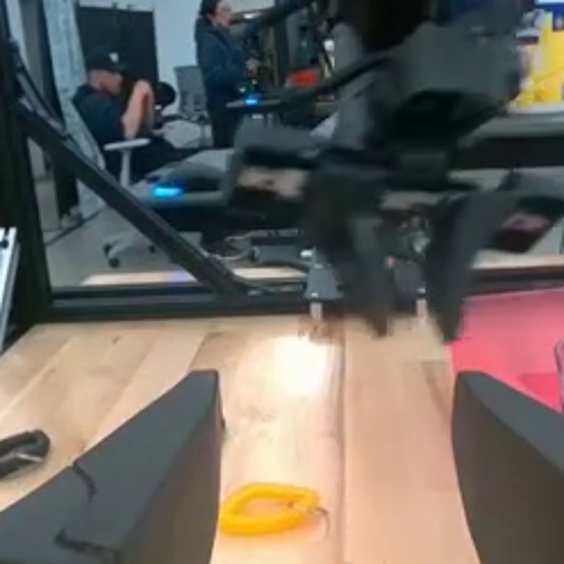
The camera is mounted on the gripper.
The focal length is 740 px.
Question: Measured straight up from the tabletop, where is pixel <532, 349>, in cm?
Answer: It's 2.1 cm up.

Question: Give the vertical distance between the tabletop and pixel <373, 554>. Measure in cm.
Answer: It's 0.0 cm up.

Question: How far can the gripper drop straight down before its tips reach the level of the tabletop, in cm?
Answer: I'd estimate 21.0 cm.

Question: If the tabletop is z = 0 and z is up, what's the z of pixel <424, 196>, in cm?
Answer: Its height is 18.4 cm.

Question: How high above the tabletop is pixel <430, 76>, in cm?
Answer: Its height is 24.6 cm.

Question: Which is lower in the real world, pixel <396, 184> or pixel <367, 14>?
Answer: Pixel <396, 184> is lower.

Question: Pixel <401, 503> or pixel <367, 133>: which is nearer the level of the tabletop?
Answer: Pixel <401, 503> is lower.

